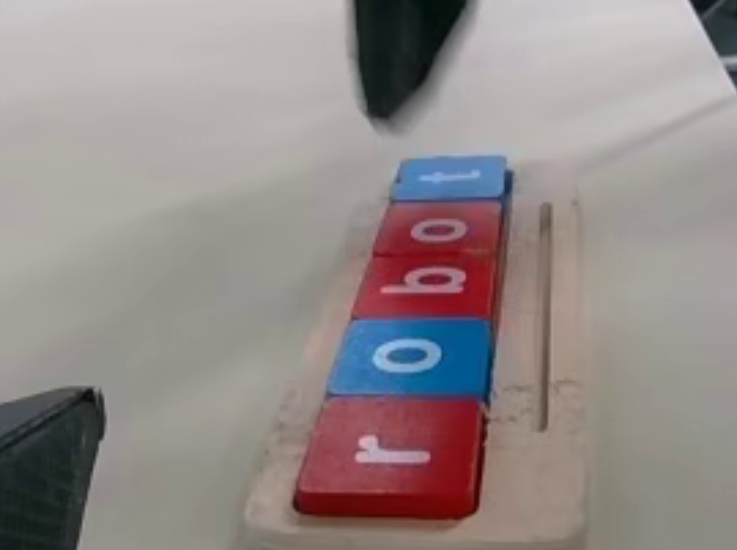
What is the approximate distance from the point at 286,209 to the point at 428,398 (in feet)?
0.403

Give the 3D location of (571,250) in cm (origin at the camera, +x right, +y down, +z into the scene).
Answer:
(5.0, -0.6, 26.3)

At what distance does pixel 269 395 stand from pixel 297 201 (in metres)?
0.102

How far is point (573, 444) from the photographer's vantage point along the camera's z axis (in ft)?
0.635

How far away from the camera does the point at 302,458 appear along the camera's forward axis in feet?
0.653

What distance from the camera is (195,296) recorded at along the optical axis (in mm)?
273

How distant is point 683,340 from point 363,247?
86 mm

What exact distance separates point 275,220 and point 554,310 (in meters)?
0.102

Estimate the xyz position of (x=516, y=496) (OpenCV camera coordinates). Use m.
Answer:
(0.026, 0.039, 0.182)

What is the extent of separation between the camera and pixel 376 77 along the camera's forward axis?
0.993 ft

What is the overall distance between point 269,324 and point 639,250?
9.6 centimetres

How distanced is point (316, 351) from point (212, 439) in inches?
1.21

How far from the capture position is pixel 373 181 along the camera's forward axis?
0.327m

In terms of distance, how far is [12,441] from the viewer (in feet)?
0.267

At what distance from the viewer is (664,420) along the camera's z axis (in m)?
0.208

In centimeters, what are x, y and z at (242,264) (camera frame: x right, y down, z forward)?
(-3.4, -0.2, 28.8)

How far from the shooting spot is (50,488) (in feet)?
0.287

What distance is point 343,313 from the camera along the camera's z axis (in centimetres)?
24.6
